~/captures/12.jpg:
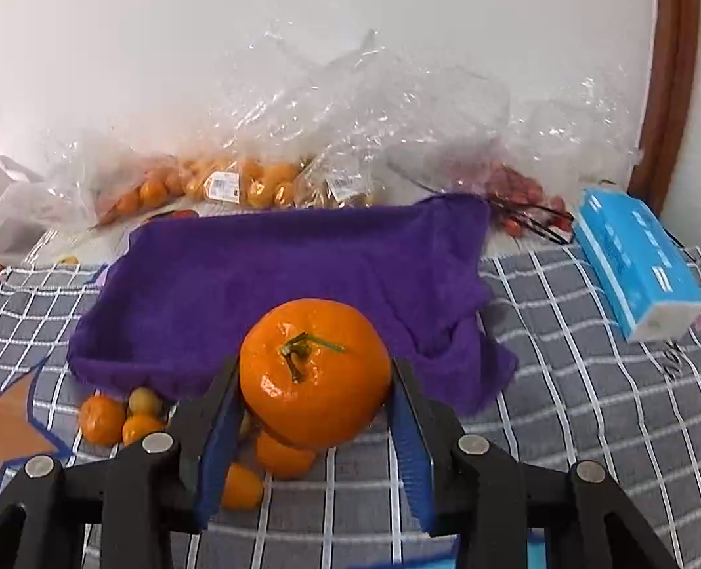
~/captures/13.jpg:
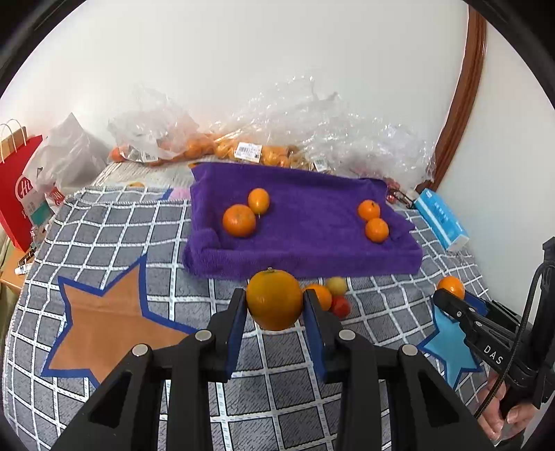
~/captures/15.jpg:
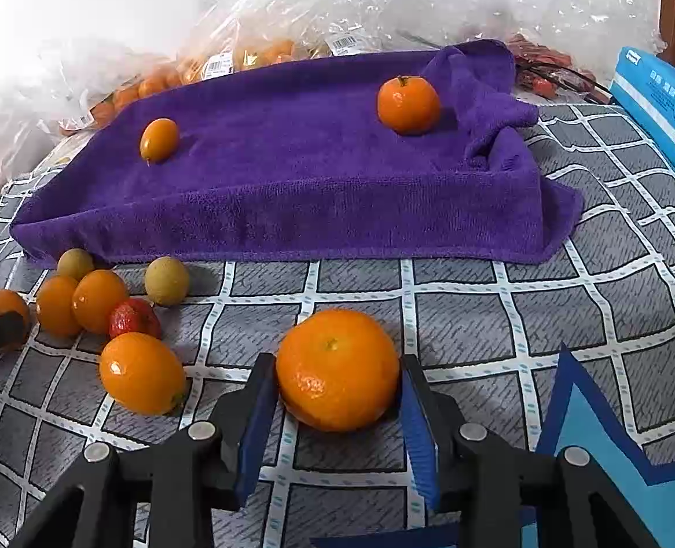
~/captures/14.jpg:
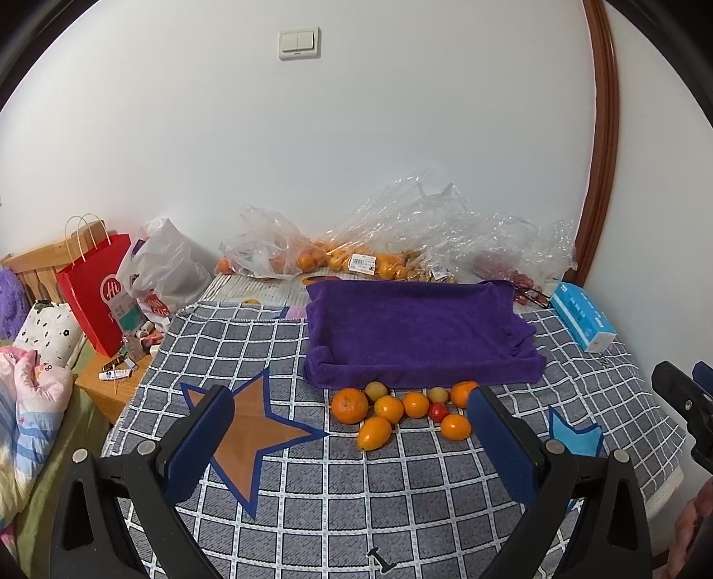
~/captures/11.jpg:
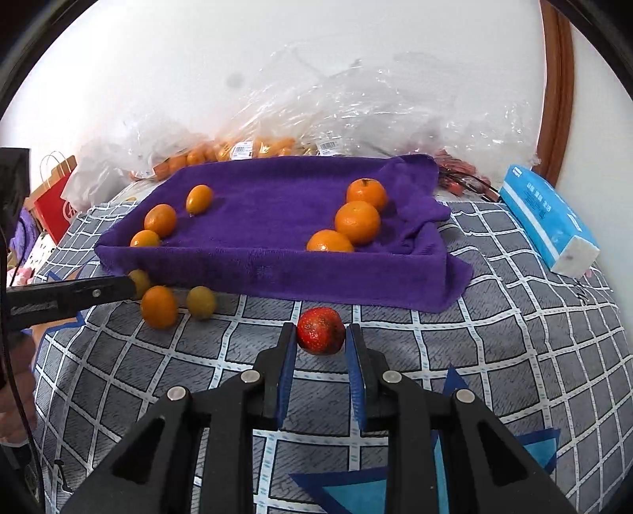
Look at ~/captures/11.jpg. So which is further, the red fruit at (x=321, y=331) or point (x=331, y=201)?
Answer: point (x=331, y=201)
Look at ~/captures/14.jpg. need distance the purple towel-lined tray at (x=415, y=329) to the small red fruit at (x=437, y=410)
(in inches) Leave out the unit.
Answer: 6.5
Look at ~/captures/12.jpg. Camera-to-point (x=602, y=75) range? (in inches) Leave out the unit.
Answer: 15.4
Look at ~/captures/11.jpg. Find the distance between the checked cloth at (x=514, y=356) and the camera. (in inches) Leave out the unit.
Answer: 4.8
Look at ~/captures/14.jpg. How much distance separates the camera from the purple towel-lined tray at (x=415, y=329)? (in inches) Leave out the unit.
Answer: 17.3
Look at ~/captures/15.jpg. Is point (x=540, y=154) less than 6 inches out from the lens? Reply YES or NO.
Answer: NO
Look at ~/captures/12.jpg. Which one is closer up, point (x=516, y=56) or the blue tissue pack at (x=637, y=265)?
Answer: blue tissue pack at (x=637, y=265)
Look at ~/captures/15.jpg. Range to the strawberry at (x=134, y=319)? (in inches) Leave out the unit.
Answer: 5.4
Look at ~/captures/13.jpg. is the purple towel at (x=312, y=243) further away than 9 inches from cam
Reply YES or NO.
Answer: YES
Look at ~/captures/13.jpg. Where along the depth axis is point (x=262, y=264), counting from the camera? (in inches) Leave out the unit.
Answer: 8.5
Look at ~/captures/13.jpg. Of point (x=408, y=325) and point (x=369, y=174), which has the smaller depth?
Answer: point (x=408, y=325)
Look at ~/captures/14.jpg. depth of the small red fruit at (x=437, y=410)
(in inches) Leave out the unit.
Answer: 11.5
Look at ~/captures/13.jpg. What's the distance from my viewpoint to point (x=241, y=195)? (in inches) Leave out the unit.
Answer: 13.0
